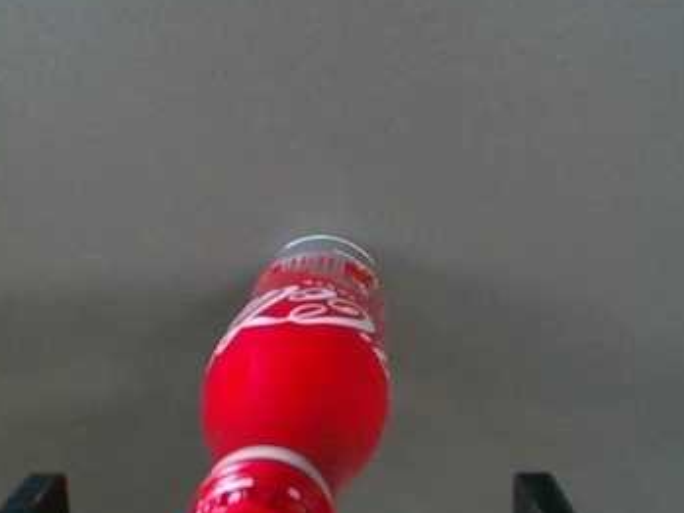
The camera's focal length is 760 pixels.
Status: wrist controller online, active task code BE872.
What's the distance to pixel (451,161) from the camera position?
approximately 29.6cm
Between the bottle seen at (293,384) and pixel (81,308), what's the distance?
approximately 17.3cm
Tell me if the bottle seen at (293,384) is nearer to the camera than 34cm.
yes
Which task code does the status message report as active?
BE872
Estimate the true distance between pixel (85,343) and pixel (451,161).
approximately 16.7cm
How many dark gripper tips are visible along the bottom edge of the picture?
Two
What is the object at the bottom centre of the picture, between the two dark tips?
A red Coca-Cola bottle
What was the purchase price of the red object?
The purchase price cannot be determined from the photo.
